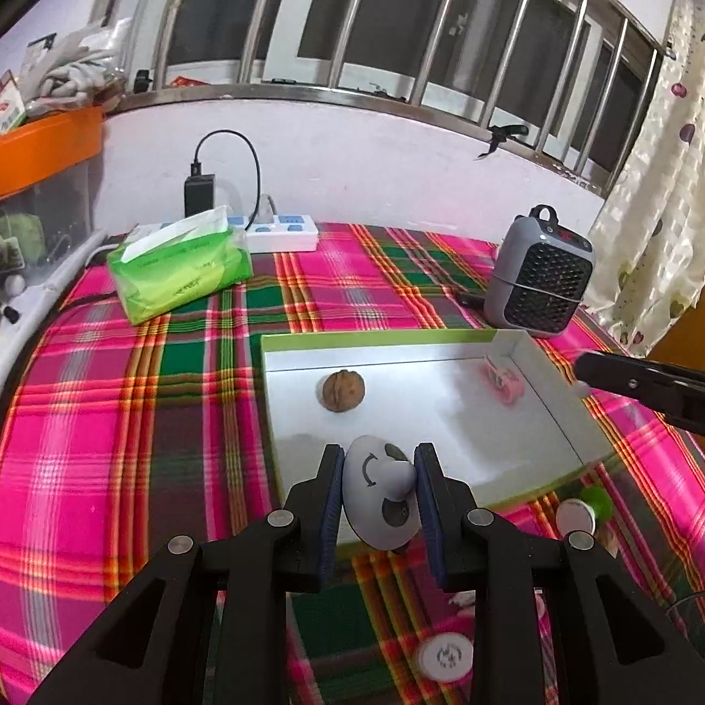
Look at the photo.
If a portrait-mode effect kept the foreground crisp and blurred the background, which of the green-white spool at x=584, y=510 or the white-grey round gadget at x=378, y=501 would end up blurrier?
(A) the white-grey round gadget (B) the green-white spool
B
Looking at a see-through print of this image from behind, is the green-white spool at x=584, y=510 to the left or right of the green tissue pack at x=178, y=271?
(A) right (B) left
B
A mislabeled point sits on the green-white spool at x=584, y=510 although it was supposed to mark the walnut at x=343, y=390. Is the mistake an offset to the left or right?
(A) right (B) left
A
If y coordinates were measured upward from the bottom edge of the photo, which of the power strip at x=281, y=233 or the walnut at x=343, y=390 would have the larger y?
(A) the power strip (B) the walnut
A
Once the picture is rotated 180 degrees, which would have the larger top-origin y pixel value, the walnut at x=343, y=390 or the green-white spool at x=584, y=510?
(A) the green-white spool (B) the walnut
B
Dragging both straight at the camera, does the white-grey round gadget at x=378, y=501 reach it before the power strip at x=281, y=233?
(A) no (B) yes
B
